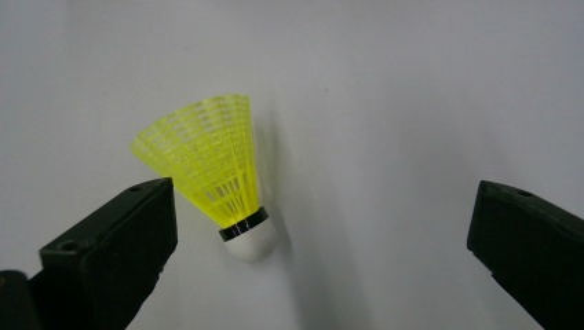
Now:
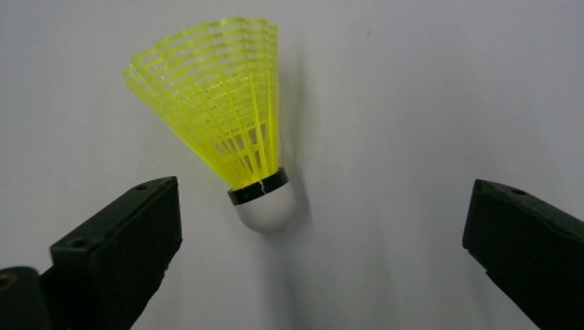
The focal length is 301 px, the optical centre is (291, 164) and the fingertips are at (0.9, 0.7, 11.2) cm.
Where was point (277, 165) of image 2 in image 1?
[258, 205]
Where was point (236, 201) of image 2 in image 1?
[226, 238]
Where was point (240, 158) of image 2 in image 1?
[227, 202]
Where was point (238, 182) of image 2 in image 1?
[227, 221]
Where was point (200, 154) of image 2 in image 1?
[194, 202]
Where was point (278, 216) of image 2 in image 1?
[262, 247]
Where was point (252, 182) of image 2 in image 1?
[238, 221]
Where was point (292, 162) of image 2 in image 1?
[272, 202]
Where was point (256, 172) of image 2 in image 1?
[241, 212]
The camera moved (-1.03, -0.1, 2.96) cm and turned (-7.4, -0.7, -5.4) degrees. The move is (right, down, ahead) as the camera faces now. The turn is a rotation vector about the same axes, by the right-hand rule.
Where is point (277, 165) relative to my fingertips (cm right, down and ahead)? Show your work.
Match in image 1: (258, 205)
Lens distortion: small
Without the rotation = (258, 205) rotated by (7.4, 0.7, 5.4) degrees = (260, 163)
Disparity in x = 260 - 277 = -17 px
Pixels from centre = 260 - 291 = -31 px
Depth = (focal length × move right - pixels from centre × move ahead) / disparity = (301 × (-1.03) - (-31) × 2.96) / (-17) = (-310.03 - (-91.76)) / (-17) = -218.27 / (-17) = 12.8 cm
Right of the camera = (x - centre x) × depth / focal length = (277 - 291) × 12.8 / 301 = -0.6 cm
Down from the camera = (y - centre y) × depth / focal length = (165 - 164) × 12.8 / 301 = 0.0 cm
Offset = (right, down, depth) - fingertips = (-0.6, 0.0, 12.8) - (0.9, 0.7, 11.2) = (-1.5, -0.7, 1.6) cm
If I closed now, would that point be between the fingertips? no
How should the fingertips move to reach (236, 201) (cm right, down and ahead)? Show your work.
Match in image 1: (226, 238)
Lens distortion: small
Without the rotation = (226, 238) rotated by (7.4, 0.7, 5.4) degrees = (226, 192)
Disparity in x = 226 - 236 = -10 px
Pixels from centre = 226 - 291 = -65 px
Depth = (focal length × move right - pixels from centre × move ahead) / disparity = (301 × (-1.03) - (-65) × 2.96) / (-10) = (-310.03 - (-192.4)) / (-10) = -117.63 / (-10) = 11.8 cm
Right of the camera = (x - centre x) × depth / focal length = (236 - 291) × 11.8 / 301 = -2.2 cm
Down from the camera = (y - centre y) × depth / focal length = (201 - 164) × 11.8 / 301 = 1.5 cm
Offset = (right, down, depth) - fingertips = (-2.2, 1.5, 11.8) - (0.9, 0.7, 11.2) = (-3.1, 0.8, 0.6) cm
If I closed now, would that point be between the fingertips? maybe
